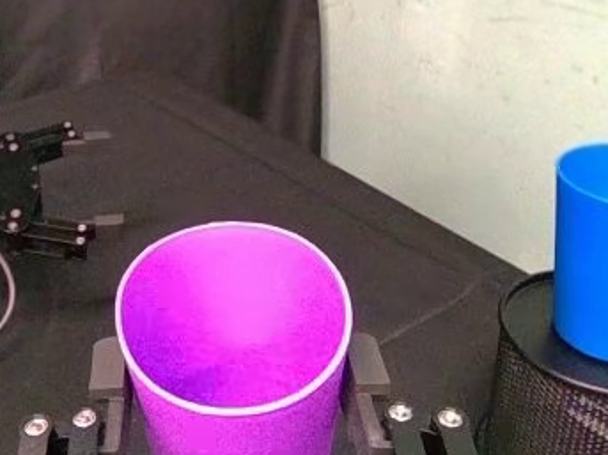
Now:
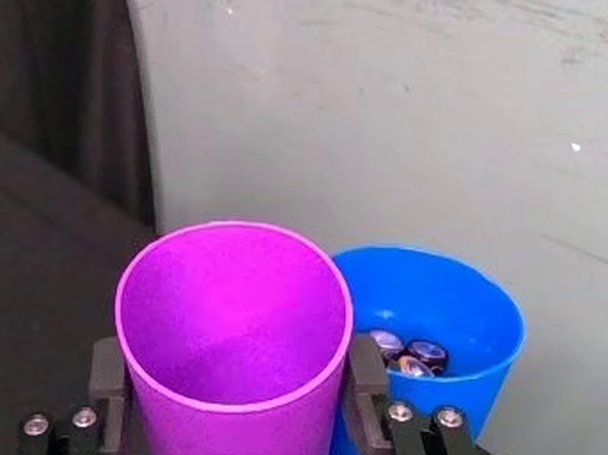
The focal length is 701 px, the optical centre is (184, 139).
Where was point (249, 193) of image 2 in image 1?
[419, 179]
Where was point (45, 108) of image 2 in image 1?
[235, 90]
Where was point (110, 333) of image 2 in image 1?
[337, 251]
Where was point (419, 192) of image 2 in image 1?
hidden
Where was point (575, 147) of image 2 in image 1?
out of view
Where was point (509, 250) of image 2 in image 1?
out of view
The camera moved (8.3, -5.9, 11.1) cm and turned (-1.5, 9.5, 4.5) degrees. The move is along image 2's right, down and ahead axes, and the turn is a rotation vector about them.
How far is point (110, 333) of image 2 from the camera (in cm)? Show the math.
In image 1: (337, 251)
Lens distortion: small
Without the rotation = (337, 251) rotated by (1.5, -9.5, -4.5) degrees = (226, 222)
Disparity in x = 226 - 110 = 116 px
Pixels from centre = 226 - 184 = 42 px
Depth = (focal length × move right - pixels from centre × move ahead) / disparity = (701 × 8.3 - 42 × 11.1) / 116 = (5818.3 - 466.2) / 116 = 5352.1 / 116 = 46.1 cm
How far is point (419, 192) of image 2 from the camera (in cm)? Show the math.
In image 1: hidden, so can't triangulate
Depth by eye ≈ 67.4 cm
